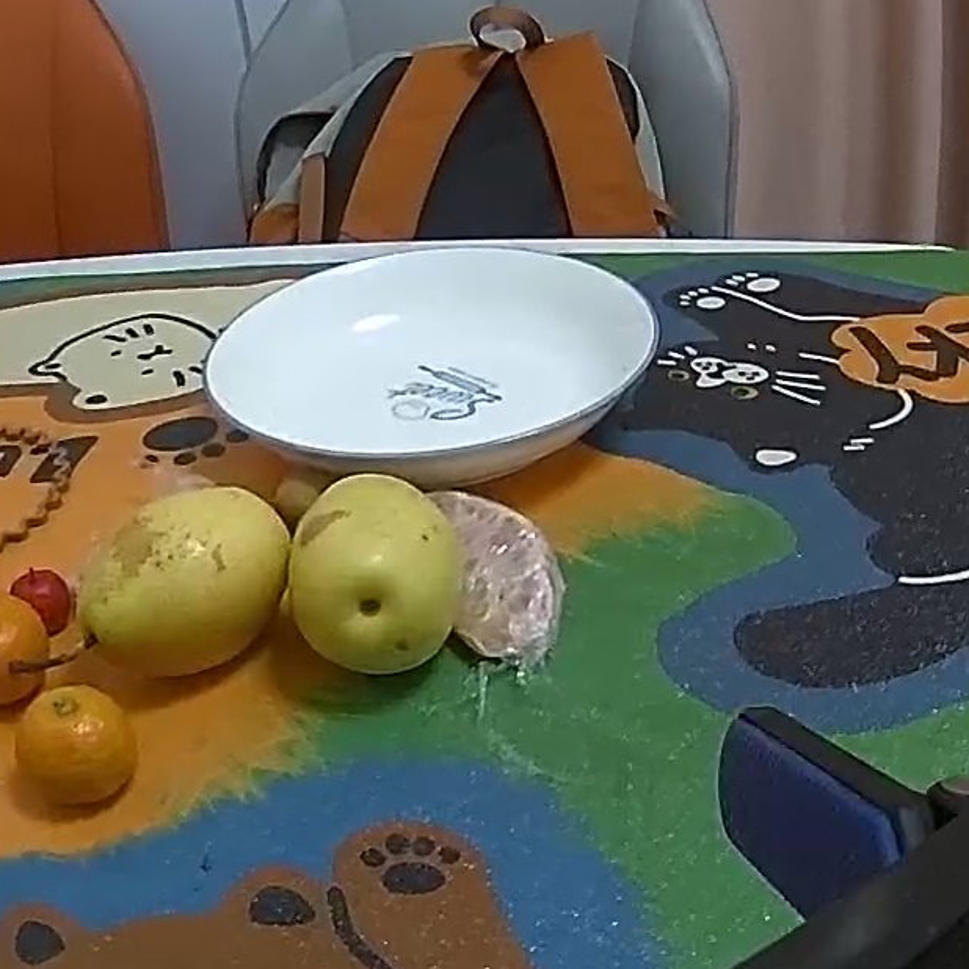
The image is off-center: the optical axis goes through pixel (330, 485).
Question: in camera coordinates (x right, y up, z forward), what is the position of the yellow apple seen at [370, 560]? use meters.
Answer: [0.009, -0.042, 0.371]

